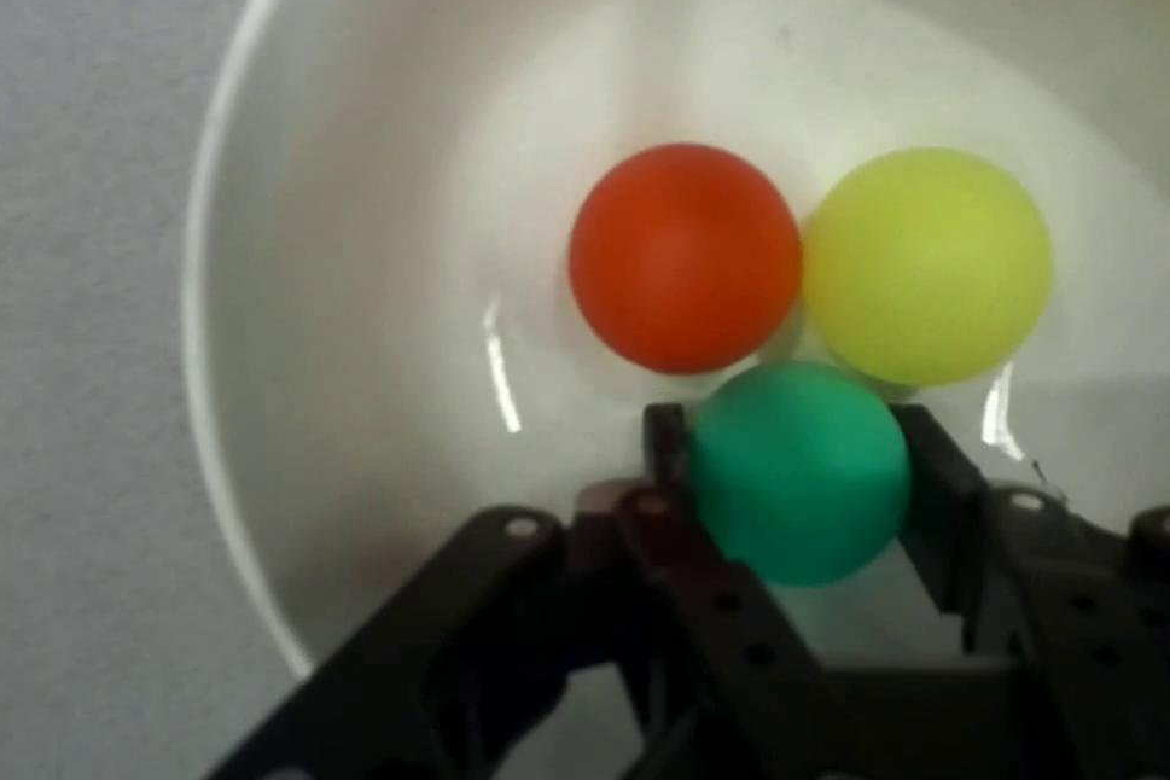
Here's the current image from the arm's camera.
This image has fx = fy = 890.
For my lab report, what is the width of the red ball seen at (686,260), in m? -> 0.040
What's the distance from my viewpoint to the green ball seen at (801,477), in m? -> 0.141
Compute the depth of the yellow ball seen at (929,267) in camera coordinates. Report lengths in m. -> 0.138
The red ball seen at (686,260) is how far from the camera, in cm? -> 14.4
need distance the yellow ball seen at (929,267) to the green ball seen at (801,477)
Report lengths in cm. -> 3.9
